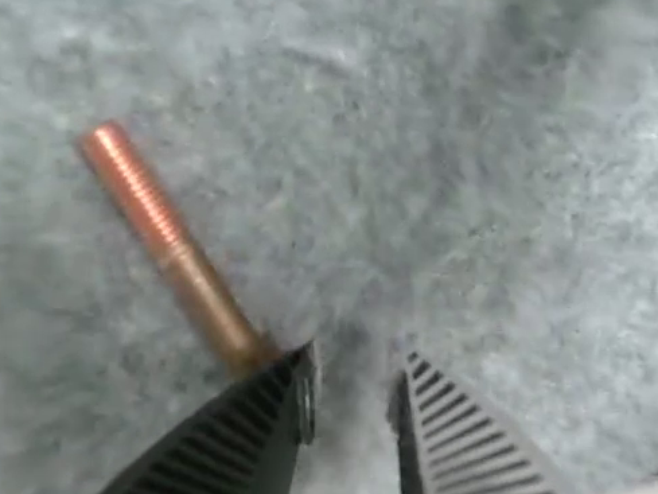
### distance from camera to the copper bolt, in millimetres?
131

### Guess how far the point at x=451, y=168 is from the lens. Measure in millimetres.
123

